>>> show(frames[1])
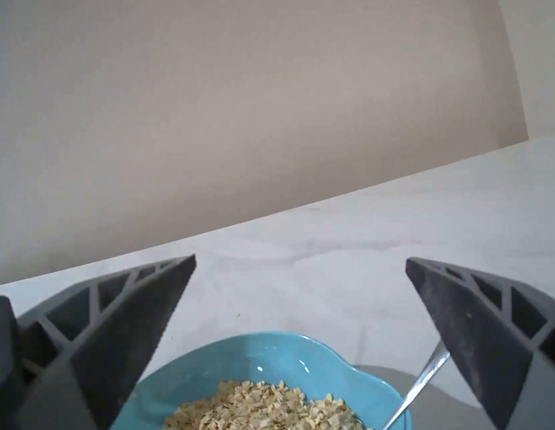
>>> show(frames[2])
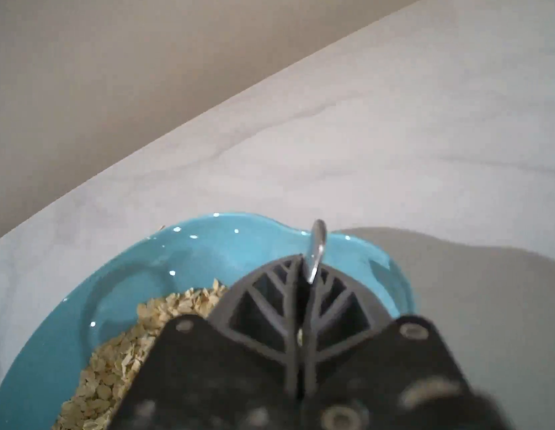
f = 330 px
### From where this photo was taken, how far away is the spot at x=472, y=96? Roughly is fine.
Looks like 263 millimetres.

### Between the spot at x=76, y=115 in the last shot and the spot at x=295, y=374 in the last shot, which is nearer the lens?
The spot at x=295, y=374 in the last shot, it seems.

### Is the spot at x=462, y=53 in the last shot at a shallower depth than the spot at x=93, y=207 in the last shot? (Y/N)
Y.

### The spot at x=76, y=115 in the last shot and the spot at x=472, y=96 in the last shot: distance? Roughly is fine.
Approximately 898 millimetres.

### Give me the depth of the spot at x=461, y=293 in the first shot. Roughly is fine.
80 millimetres, roughly.

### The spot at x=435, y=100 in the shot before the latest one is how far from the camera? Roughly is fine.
880 millimetres.

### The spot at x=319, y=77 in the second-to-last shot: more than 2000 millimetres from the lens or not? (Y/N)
N.

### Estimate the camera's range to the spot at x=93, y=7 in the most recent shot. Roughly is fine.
679 millimetres.

